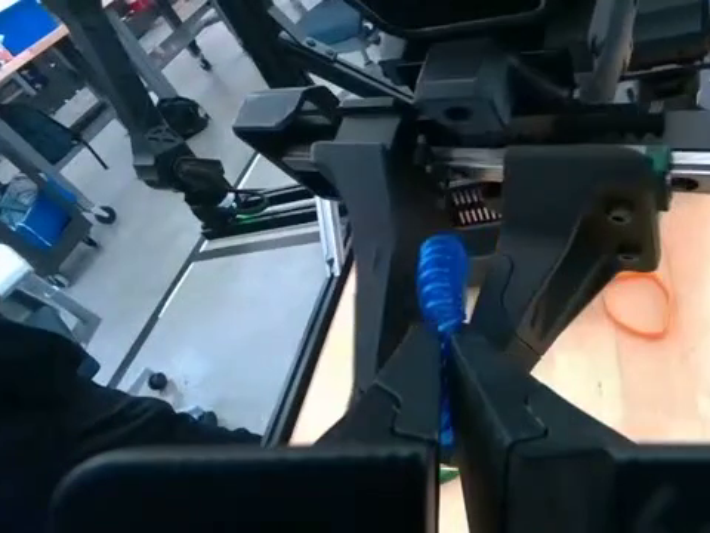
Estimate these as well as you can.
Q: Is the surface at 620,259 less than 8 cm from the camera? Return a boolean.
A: False
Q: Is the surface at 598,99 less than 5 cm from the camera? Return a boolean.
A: False
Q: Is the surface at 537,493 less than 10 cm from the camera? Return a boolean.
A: True
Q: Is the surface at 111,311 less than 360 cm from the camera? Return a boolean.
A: True
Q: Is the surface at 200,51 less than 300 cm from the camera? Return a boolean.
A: False
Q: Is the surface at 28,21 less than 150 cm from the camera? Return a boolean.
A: False
